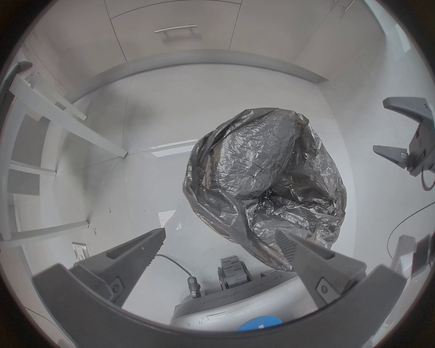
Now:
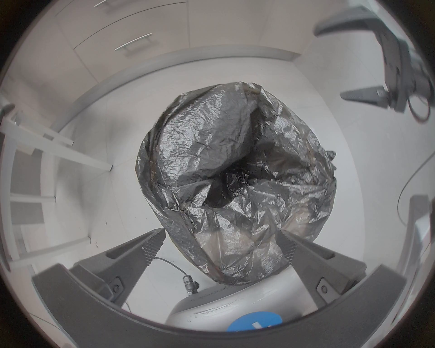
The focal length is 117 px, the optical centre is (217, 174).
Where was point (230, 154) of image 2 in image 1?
[275, 178]
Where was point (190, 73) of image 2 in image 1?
[222, 75]
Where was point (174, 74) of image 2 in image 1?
[206, 72]
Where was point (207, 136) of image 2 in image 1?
[264, 160]
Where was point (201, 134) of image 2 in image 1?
[260, 157]
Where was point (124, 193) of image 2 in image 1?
[135, 184]
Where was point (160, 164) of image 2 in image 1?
[218, 178]
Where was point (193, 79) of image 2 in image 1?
[225, 82]
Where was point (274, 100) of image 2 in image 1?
[316, 135]
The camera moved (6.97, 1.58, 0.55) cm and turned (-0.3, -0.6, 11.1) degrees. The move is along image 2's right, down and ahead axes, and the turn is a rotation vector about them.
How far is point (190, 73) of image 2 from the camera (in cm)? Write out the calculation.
In image 1: (222, 75)
Lens distortion: too large to triangulate
Depth by eye ~ 46.0 cm
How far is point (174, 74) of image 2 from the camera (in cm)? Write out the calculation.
In image 1: (206, 72)
Lens distortion: too large to triangulate
Depth by eye ~ 45.2 cm
